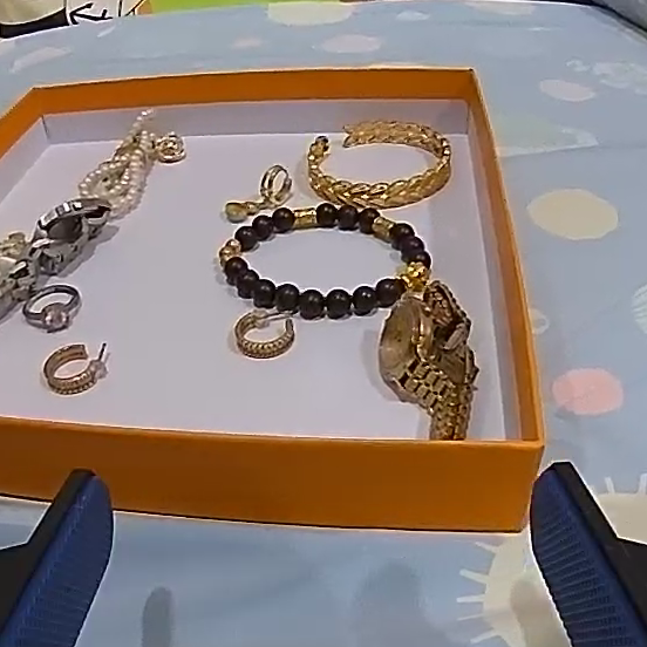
Prompt: Before I do anything, I need to know how wide the gold watch is. Use cm. Just the number.
Response: 2.6

Prompt: Guess how far the gold watch is from the lens. Use cm. Just the number.
Response: 18.8

